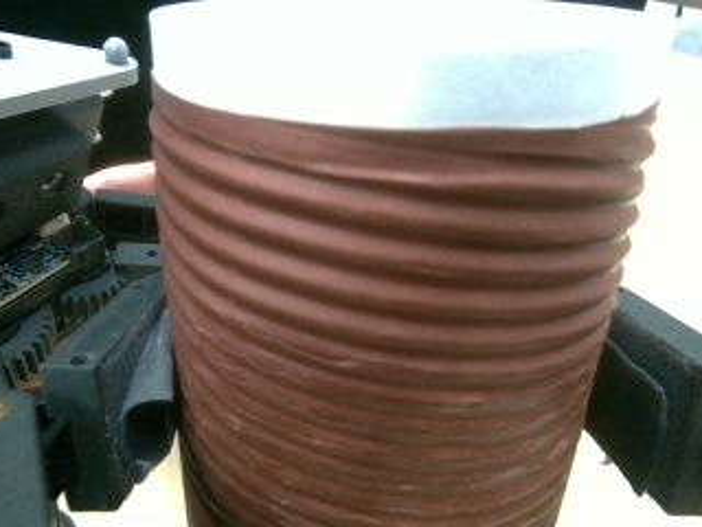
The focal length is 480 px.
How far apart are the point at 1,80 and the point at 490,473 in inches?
4.79

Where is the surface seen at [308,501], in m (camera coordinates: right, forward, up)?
(-0.006, 0.060, -0.030)

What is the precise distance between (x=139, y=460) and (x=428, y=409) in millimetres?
46

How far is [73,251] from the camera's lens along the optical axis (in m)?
0.13

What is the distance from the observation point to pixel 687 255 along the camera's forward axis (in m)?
0.27

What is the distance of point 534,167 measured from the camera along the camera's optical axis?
0.05 meters

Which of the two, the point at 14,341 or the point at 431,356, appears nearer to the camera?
the point at 431,356

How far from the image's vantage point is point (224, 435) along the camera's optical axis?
63 mm

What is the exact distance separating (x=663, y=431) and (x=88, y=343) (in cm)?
8.5

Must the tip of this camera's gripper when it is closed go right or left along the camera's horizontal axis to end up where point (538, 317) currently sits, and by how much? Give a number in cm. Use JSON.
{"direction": "right", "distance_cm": 1.8}

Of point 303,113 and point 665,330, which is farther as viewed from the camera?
point 665,330

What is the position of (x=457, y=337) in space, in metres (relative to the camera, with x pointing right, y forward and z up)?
(0.011, 0.052, -0.008)

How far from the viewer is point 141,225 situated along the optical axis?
15.3 centimetres

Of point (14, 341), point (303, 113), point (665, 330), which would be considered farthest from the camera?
point (14, 341)

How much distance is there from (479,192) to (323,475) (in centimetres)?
3.8

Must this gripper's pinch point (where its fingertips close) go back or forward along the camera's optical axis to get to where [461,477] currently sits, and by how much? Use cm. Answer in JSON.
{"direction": "back", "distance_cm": 5.3}

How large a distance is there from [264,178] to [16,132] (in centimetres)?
9.6

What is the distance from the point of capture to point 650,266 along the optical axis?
10.49 inches

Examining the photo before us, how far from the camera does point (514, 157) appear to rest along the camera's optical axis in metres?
0.05

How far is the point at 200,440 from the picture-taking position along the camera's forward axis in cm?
6.7

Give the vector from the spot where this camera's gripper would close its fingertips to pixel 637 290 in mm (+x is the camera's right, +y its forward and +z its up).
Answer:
(146, 142, -6)

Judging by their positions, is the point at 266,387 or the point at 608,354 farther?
the point at 608,354

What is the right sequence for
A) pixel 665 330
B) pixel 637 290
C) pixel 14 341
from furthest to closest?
pixel 637 290
pixel 14 341
pixel 665 330

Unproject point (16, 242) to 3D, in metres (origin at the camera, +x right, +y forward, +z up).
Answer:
(-0.092, 0.125, 0.006)

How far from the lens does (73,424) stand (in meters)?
0.06

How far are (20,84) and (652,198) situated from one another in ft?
1.11

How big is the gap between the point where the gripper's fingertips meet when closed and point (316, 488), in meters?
0.06
